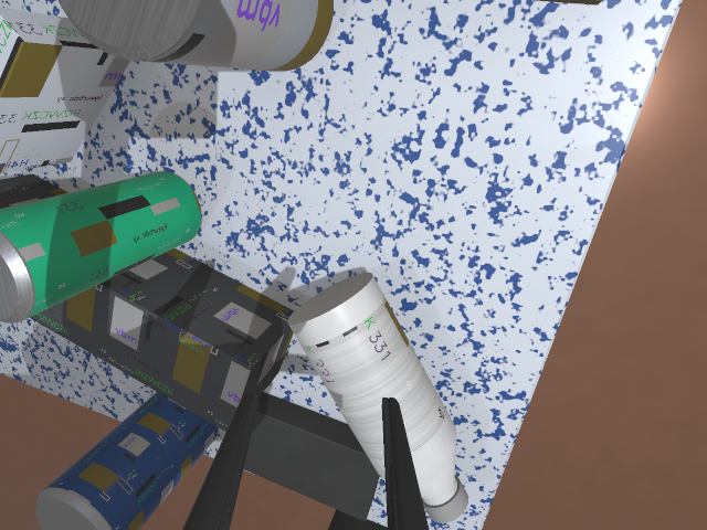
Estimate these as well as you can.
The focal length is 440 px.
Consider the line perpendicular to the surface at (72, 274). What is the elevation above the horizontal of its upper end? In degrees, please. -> 0
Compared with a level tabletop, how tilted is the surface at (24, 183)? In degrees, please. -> 90
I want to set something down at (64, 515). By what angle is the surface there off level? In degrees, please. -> 0
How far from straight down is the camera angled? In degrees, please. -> 28
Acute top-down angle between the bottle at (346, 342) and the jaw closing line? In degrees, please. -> 59
